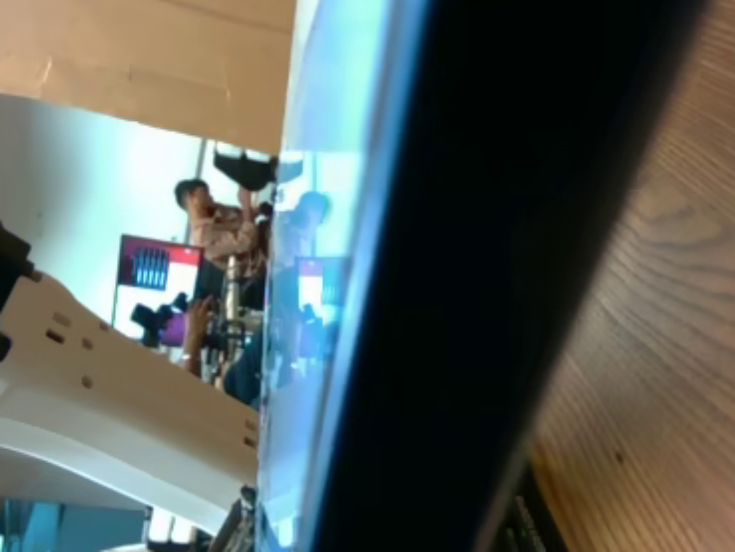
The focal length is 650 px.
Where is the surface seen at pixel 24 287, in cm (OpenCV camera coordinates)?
(-14.3, 0.5, 25.8)

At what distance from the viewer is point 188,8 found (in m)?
0.704

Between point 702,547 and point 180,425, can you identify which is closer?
point 180,425

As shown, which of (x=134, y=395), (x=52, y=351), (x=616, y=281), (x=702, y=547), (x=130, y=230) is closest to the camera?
(x=52, y=351)

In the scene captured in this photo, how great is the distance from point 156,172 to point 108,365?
3664 mm

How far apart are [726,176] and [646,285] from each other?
2.75 inches

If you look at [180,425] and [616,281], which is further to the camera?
[616,281]

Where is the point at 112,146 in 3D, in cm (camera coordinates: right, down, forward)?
(-146.8, -74.5, 362.2)

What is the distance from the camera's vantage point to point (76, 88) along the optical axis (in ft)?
2.353

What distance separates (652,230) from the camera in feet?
1.237

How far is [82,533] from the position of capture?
4191 mm

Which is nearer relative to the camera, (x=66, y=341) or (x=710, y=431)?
(x=66, y=341)

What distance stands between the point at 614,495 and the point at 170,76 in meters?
0.626

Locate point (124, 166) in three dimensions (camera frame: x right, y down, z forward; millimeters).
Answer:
(-1414, -637, 3666)

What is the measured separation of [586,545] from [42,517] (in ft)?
15.427

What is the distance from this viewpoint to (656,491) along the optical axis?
33.5 centimetres

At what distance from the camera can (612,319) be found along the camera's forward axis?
1.287 feet

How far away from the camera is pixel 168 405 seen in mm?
282

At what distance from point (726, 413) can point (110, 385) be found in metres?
0.275

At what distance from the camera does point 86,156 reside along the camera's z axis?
3.628 meters

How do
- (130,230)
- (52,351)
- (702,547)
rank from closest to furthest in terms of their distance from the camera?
1. (52,351)
2. (702,547)
3. (130,230)

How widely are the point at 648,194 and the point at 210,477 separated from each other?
288 millimetres

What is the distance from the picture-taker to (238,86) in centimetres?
75.5
